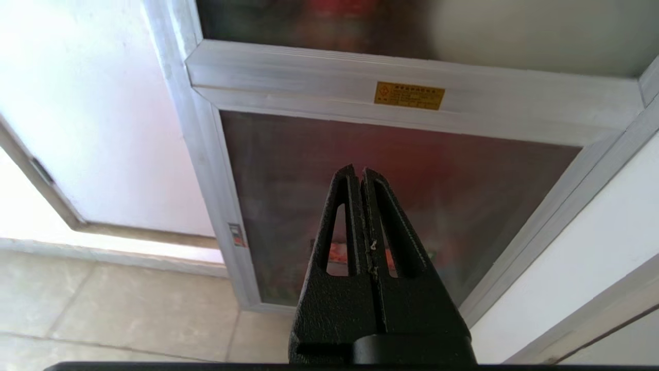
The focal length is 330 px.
<question>Identify whichever of pixel (x=487, y=268) and pixel (x=68, y=156) lies farther from the camera.
A: pixel (x=487, y=268)
B: pixel (x=68, y=156)</question>
<answer>B</answer>
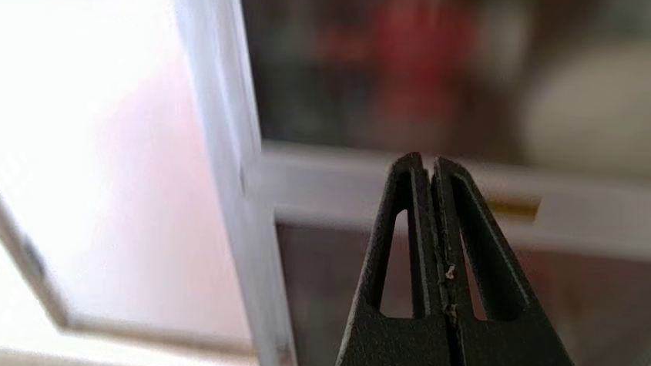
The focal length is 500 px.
<question>Identify whichever of pixel (x=402, y=97) and pixel (x=131, y=14) lies farther from the camera.
A: pixel (x=402, y=97)
B: pixel (x=131, y=14)</question>
<answer>B</answer>
